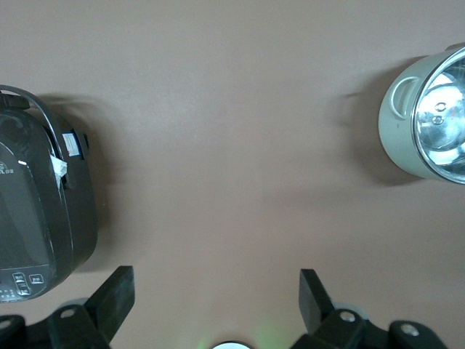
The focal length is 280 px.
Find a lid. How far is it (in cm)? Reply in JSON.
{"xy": [439, 108], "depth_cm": 56.1}
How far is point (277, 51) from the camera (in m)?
0.58
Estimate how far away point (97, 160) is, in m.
0.63
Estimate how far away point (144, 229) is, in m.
0.66
